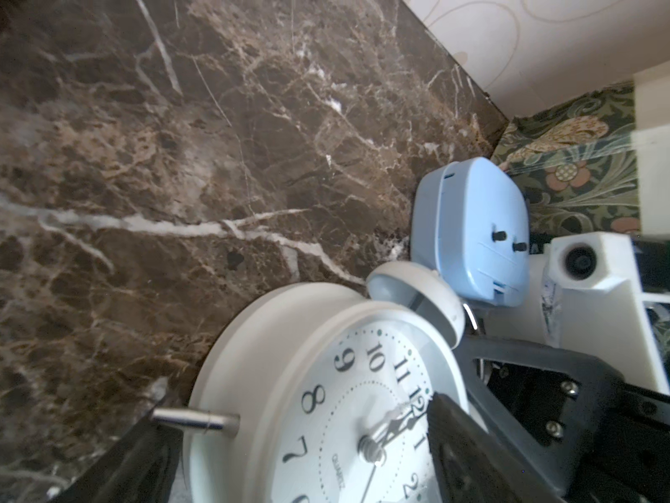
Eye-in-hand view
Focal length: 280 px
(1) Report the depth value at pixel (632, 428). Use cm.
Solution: 14.7 cm or so.
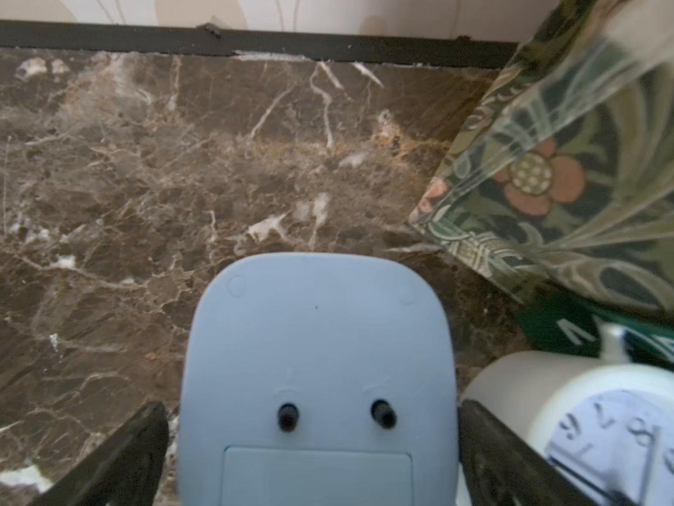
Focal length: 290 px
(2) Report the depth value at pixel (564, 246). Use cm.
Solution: 10.2 cm or so.
